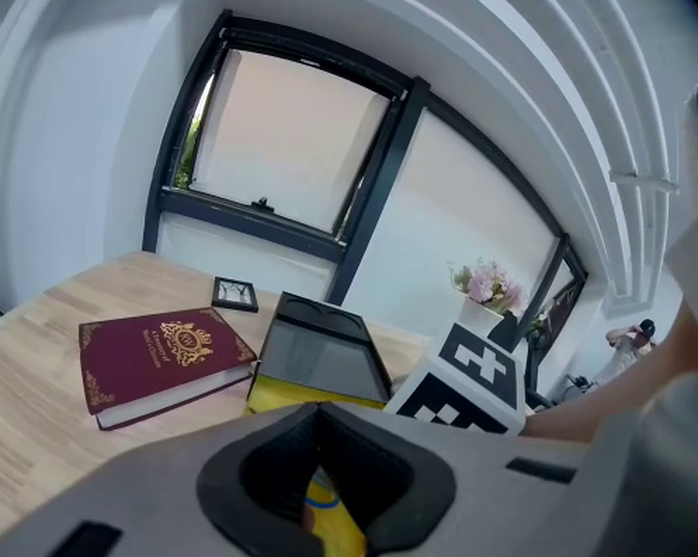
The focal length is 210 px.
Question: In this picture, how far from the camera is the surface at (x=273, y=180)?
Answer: Approx. 0.96 m.

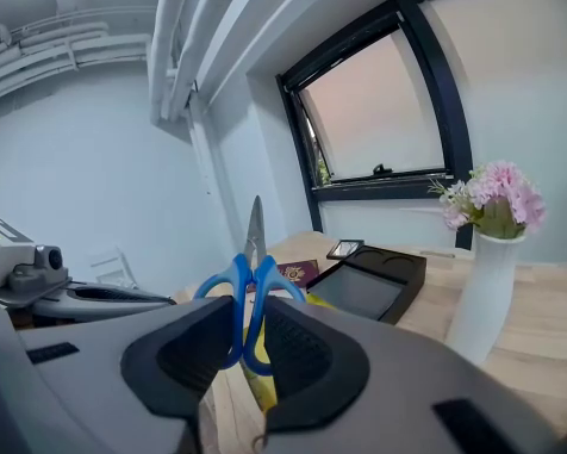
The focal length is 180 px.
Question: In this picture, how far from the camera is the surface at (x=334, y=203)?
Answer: Approx. 1.26 m.

